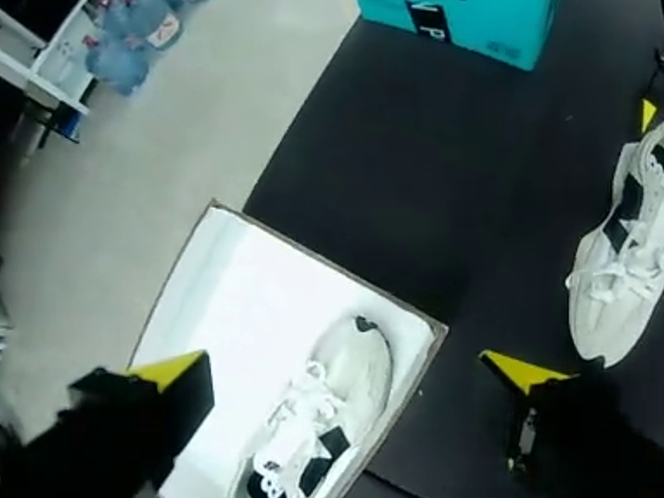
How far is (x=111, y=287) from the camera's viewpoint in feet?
5.327

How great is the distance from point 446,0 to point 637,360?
0.508 m

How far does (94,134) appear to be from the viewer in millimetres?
1940

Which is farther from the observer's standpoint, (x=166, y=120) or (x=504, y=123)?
(x=166, y=120)

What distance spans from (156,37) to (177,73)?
1.036 ft

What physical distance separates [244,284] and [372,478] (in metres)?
0.300

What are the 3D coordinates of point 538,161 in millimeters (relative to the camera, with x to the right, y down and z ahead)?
(255, -106, 390)

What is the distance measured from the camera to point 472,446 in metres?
0.353

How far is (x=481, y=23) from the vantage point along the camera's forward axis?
0.375 metres

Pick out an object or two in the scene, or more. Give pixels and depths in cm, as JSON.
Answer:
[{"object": "loose sneaker", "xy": [632, 248], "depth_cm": 27.4}, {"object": "boxed sneaker", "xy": [306, 429], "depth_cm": 33.4}]

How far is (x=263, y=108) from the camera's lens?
4.963 ft

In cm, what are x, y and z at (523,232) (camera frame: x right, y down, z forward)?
(22.2, -1.7, 38.3)

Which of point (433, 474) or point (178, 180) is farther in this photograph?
point (178, 180)

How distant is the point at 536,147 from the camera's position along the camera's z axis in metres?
0.393

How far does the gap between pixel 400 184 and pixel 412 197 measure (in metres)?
0.024

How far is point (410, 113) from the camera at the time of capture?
1.490 feet

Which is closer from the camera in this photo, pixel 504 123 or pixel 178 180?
pixel 504 123

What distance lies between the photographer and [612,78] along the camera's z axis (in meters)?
0.367
